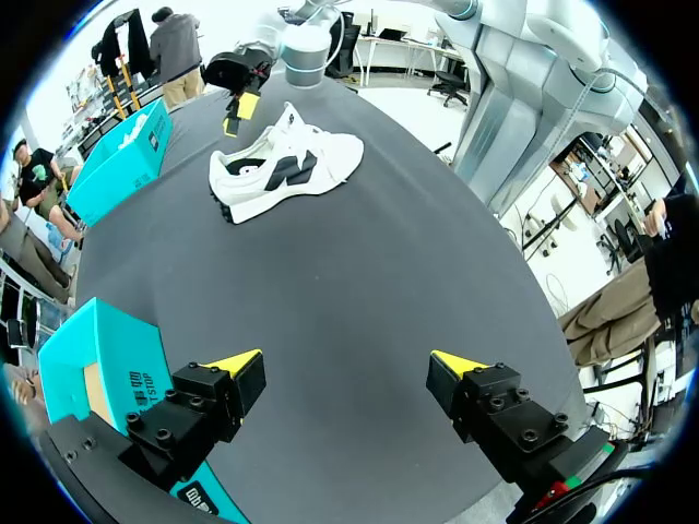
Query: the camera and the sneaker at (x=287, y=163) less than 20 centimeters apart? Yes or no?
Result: No.
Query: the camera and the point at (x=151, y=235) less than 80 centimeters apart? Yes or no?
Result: Yes.
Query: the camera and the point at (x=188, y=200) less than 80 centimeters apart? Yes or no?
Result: Yes.
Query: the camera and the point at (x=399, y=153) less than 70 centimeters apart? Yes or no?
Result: Yes.
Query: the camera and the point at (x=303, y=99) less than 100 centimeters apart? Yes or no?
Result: Yes.
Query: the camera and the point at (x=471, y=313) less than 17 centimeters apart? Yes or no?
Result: No.
